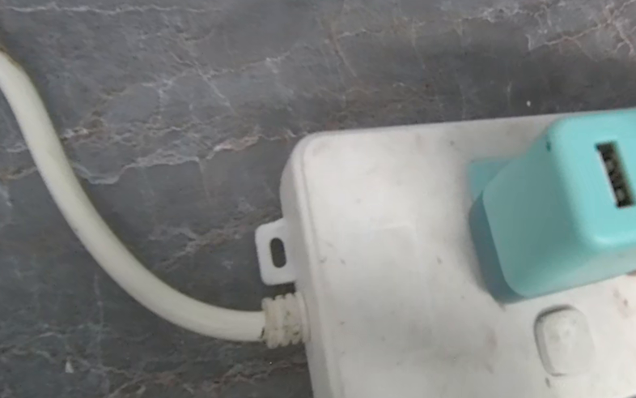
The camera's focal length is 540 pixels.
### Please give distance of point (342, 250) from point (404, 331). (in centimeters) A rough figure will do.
The distance separating point (342, 250) and point (404, 331) is roughly 2 cm.

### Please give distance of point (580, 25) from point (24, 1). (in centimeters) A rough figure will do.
The distance separating point (580, 25) and point (24, 1) is roughly 18 cm.

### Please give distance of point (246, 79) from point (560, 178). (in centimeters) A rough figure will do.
The distance separating point (246, 79) and point (560, 178) is roughly 10 cm.

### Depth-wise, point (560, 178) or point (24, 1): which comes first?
In this photo, of point (560, 178) and point (24, 1), the one closer to the camera is point (560, 178).

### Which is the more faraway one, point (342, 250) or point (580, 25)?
Of point (342, 250) and point (580, 25), the camera is farther from point (580, 25).

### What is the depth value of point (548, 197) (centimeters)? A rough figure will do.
The estimated depth of point (548, 197) from the camera is 10 cm.

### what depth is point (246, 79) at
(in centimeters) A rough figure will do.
In camera coordinates, point (246, 79) has a depth of 17 cm.

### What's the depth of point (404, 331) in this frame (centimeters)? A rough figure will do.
Relative to the camera, point (404, 331) sits at a depth of 12 cm.

